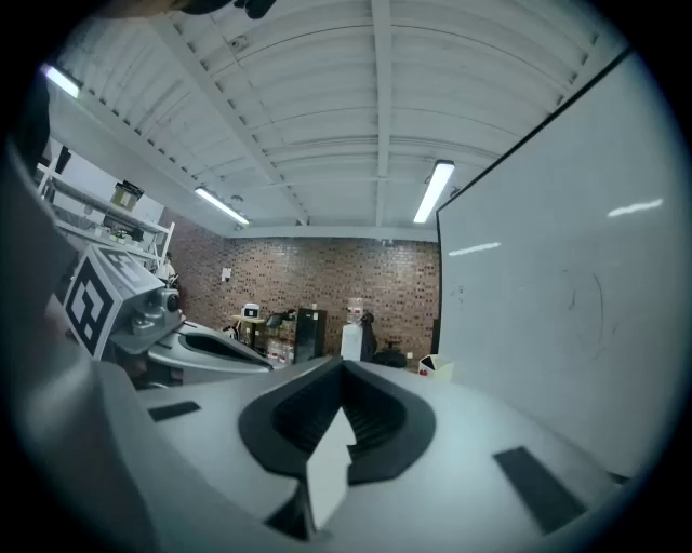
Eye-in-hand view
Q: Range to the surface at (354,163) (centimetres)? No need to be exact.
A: Roughly 186 cm from the viewpoint.
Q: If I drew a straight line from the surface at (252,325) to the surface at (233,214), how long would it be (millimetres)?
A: Best guess: 2060 mm.
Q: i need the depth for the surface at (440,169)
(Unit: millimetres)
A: It's 1290 mm away.
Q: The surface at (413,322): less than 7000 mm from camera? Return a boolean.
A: true
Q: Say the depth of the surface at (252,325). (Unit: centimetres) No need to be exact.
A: It's 274 cm away.
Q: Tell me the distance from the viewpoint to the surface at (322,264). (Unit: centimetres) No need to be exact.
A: Close to 310 cm.
